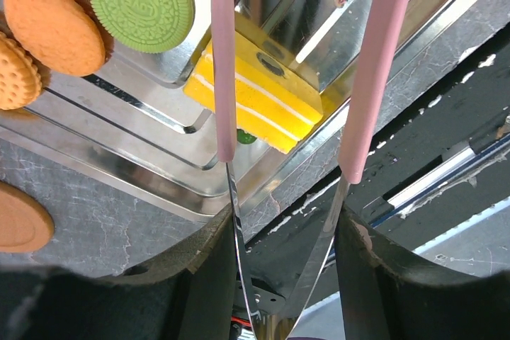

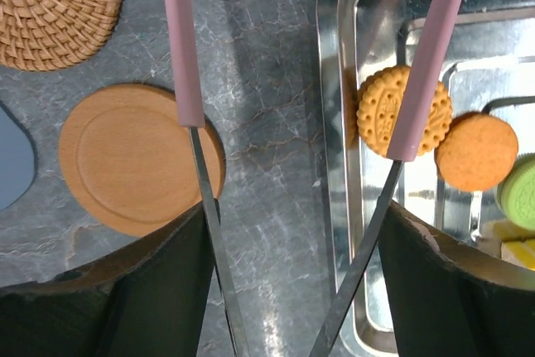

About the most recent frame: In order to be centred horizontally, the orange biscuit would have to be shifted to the left.
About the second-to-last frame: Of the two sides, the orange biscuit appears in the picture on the left.
